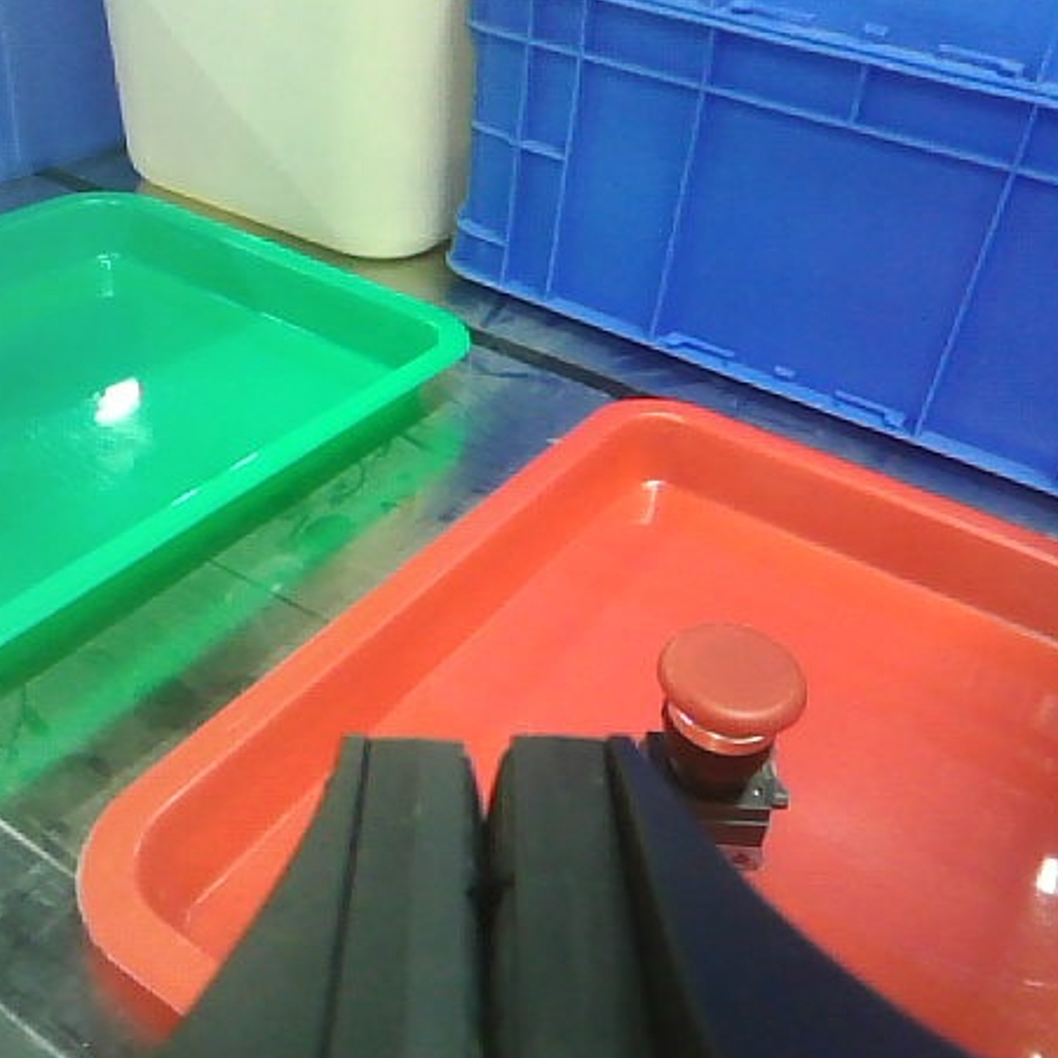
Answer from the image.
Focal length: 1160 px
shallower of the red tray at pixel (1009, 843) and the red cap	the red cap
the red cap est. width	3.6 centimetres
